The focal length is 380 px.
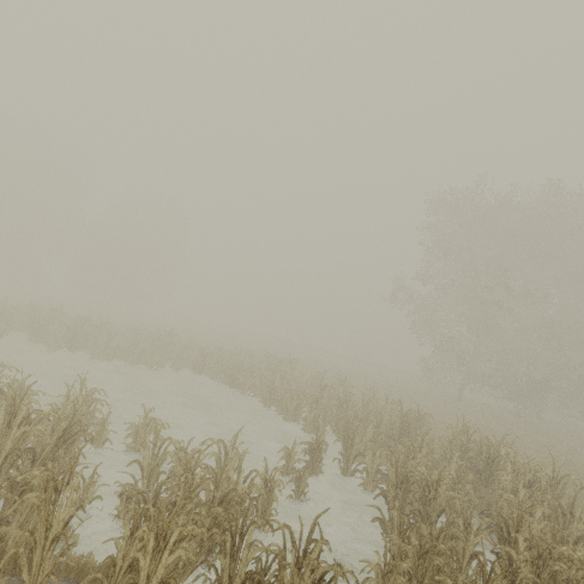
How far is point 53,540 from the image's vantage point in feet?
13.4

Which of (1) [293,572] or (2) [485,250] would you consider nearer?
(1) [293,572]

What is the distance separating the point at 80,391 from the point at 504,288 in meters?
22.9

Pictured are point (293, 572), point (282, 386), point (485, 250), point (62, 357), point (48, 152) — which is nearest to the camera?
point (293, 572)

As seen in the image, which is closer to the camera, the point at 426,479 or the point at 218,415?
the point at 426,479

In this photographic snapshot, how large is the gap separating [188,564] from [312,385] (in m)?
15.2

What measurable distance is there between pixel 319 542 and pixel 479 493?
7502 millimetres

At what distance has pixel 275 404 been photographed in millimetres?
16940

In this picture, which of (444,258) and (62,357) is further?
(444,258)

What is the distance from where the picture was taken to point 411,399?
25.4 m

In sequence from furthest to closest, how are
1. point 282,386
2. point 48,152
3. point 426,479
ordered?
point 48,152, point 282,386, point 426,479

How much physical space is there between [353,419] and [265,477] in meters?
5.81

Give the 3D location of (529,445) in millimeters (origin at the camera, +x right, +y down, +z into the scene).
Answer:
(11735, 7625, 17664)

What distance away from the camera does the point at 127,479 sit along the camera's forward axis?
353 inches

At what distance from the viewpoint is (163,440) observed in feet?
24.9

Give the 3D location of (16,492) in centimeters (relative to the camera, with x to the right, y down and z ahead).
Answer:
(-413, 304, 581)

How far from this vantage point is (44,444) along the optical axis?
6279 mm

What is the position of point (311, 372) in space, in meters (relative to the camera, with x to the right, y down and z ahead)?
(1.60, 6.59, 30.32)
